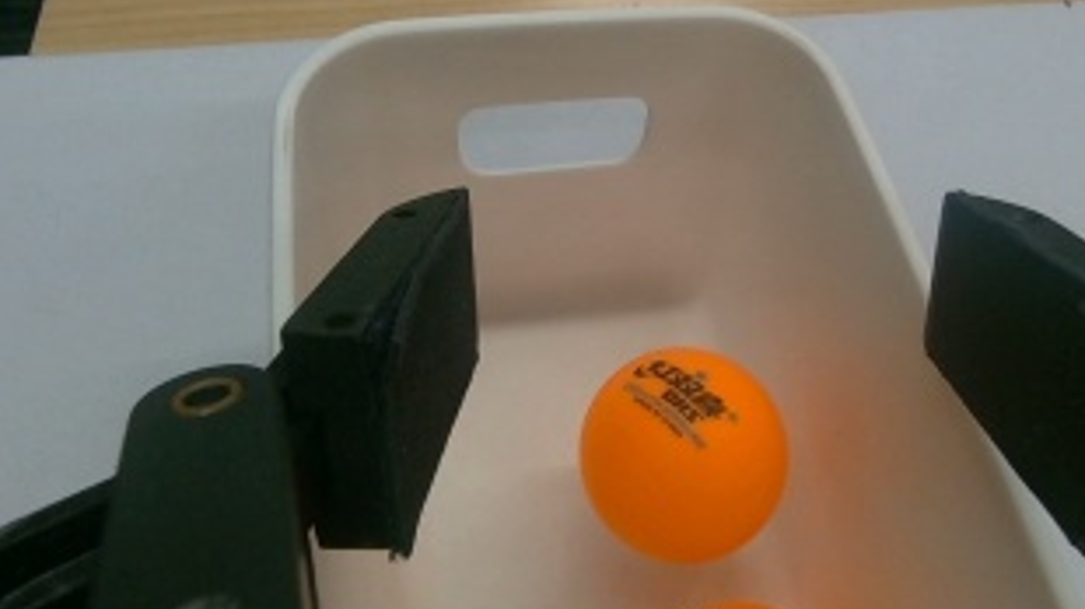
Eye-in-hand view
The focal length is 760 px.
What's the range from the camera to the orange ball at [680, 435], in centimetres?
14.1 cm
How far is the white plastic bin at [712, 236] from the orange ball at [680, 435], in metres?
0.066 m
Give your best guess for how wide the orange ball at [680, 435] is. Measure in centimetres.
4.0 cm
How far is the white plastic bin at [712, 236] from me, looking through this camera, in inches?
7.7 in
